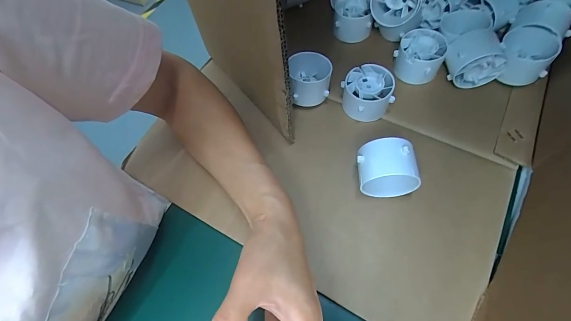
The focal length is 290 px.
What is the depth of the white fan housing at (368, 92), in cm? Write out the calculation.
Opposite edges: (369, 63), (368, 122)
Physical size ≈ 6.1 cm
Size in pixels = sqrt((369 - 368)^2 + (122 - 63)^2) = 59 px
Distance from the camera = focal length * physical size / size in pixels = 290 * 6.1 / 59 = 30.0 cm
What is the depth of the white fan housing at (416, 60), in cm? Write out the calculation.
Opposite edges: (420, 28), (420, 84)
Physical size ≈ 6.1 cm
Size in pixels = 84 - 28 = 56 px
Distance from the camera = focal length * physical size / size in pixels = 290 * 6.1 / 56 = 31.6 cm
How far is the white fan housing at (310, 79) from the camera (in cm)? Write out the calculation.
Opposite edges: (309, 51), (309, 107)
Physical size ≈ 6.1 cm
Size in pixels = 107 - 51 = 56 px
Distance from the camera = focal length * physical size / size in pixels = 290 * 6.1 / 56 = 31.6 cm
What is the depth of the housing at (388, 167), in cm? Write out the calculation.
Opposite edges: (357, 168), (418, 168)
Physical size ≈ 5.3 cm
Size in pixels = 418 - 357 = 61 px
Distance from the camera = focal length * physical size / size in pixels = 290 * 5.3 / 61 = 25.2 cm
